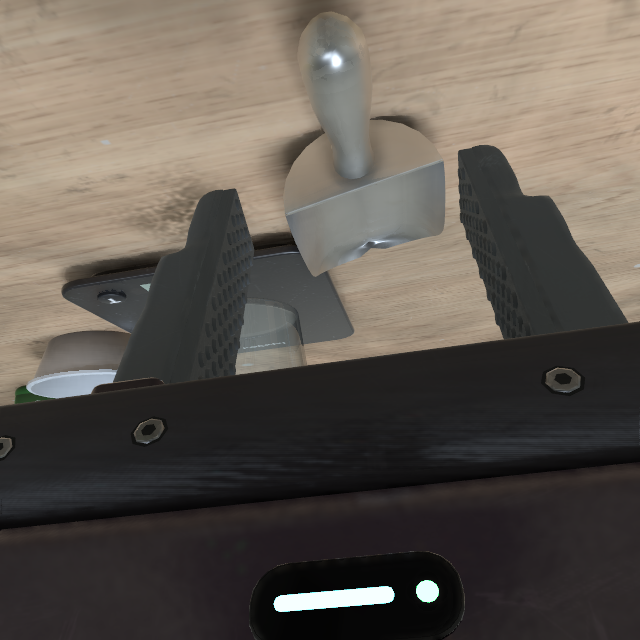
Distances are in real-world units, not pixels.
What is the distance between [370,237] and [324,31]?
21.4 cm

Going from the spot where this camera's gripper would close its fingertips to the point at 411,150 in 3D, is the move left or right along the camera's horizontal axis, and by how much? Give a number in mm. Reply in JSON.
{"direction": "right", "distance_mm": 31}

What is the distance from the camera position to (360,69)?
0.183m

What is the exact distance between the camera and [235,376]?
3.19 inches

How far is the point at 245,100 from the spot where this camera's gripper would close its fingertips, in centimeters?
10.9

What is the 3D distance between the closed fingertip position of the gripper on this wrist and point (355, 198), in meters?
0.172

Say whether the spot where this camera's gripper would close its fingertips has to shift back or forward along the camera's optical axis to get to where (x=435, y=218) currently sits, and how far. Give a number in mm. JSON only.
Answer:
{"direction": "forward", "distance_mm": 163}

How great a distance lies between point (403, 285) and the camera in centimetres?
48.7

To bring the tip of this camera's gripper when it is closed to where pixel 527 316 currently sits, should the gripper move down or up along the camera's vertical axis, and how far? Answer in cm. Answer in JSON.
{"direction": "down", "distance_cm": 3.1}

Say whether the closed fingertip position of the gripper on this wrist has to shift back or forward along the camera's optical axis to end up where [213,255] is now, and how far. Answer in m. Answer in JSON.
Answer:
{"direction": "back", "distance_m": 0.028}

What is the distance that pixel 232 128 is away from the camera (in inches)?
10.34

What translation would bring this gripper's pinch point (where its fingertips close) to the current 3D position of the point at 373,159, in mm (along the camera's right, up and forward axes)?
(15, 37, 95)

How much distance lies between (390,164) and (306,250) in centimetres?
7.5

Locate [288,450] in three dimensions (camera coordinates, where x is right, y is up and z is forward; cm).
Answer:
(-0.4, -1.5, 6.9)

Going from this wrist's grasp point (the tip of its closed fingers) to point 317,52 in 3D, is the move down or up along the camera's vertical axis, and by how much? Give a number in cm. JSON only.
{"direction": "up", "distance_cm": 4.7}

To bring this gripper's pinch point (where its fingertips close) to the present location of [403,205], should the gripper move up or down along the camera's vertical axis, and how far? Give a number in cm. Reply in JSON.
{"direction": "up", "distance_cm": 3.3}

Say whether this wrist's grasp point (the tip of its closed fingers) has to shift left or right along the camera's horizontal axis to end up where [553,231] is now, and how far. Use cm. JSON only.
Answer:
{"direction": "right", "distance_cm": 3.7}

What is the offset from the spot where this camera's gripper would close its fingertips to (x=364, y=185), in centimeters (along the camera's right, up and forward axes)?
(1.1, 2.6, 9.5)

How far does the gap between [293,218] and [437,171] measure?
0.069 metres

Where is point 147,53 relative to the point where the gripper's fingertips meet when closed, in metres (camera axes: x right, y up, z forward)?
(-0.069, 0.064, 0.054)
